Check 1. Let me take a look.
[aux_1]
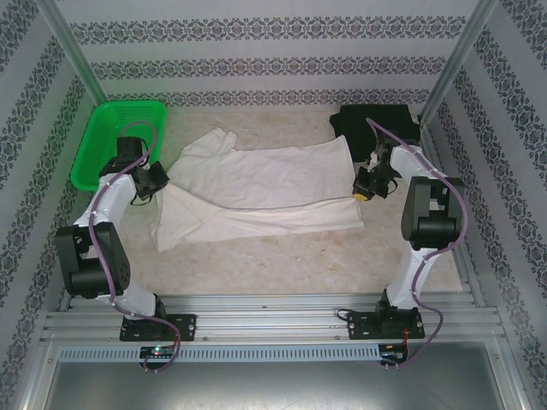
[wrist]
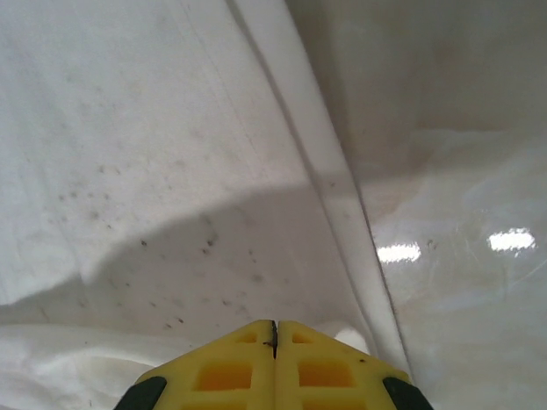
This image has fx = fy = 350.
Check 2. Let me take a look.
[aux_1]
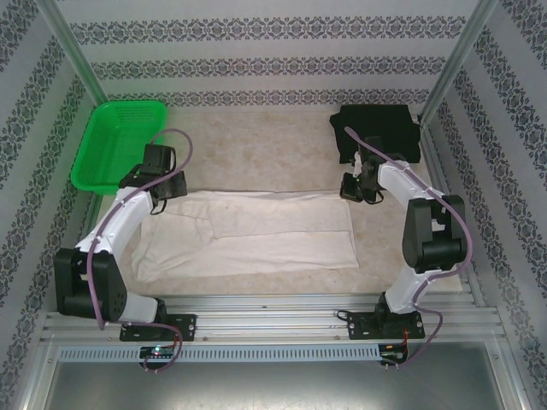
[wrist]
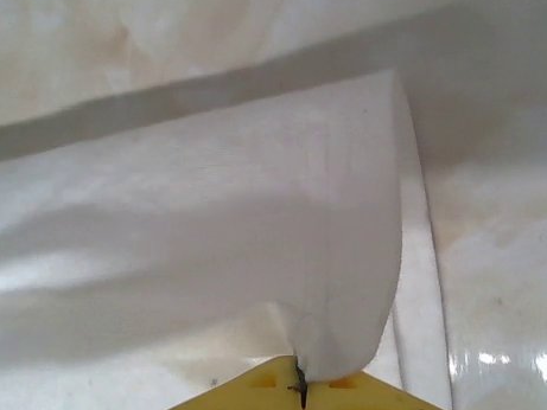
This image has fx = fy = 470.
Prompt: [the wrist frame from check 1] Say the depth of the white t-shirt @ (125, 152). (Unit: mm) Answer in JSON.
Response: {"value_mm": 137}

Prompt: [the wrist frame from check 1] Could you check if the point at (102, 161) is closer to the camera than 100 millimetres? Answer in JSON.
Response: {"value": false}

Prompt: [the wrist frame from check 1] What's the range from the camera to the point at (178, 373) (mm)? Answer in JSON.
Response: {"value_mm": 65}

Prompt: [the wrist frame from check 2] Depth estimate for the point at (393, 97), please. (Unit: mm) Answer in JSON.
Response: {"value_mm": 128}

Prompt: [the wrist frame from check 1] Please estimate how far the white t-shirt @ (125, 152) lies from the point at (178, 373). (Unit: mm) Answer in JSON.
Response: {"value_mm": 98}

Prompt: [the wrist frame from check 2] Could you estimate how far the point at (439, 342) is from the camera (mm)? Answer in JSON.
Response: {"value_mm": 140}

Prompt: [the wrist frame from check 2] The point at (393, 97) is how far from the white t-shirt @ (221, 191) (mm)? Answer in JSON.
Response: {"value_mm": 60}

